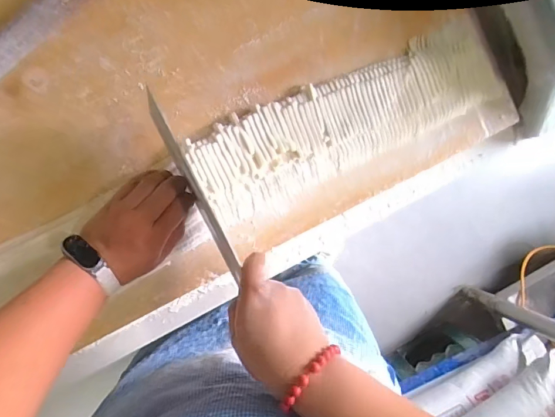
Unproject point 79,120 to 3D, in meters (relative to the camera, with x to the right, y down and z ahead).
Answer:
(-0.227, -0.100, 0.474)

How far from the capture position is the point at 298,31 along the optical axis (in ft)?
1.604

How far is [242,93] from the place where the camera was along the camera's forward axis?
0.490 metres

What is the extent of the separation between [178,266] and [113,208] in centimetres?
11.3

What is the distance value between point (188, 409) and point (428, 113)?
0.414 m

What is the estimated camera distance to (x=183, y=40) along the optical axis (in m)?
0.478

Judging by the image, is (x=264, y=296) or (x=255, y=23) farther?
(x=255, y=23)

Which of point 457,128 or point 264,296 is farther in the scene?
point 457,128

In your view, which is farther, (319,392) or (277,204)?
(277,204)

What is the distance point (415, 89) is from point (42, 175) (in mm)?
447

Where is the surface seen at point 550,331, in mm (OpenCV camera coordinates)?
(719, 324, 1093)

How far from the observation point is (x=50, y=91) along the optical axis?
0.469 m

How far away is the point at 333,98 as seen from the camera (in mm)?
483

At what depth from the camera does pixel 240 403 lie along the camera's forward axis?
360mm

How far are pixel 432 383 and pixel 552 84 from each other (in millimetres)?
852

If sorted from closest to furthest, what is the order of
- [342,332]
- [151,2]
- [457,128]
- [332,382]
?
[332,382] < [151,2] < [457,128] < [342,332]

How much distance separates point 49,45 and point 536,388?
1.074 metres

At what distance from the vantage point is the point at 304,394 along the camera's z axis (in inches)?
12.95

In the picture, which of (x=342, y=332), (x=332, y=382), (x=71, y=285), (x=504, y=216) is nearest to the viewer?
(x=332, y=382)

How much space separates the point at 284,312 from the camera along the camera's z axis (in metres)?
0.351

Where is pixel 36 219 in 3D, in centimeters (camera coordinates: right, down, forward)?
(-28.2, 1.3, 48.4)

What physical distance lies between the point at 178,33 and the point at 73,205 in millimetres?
233

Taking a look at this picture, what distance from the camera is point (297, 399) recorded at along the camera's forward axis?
1.068 ft
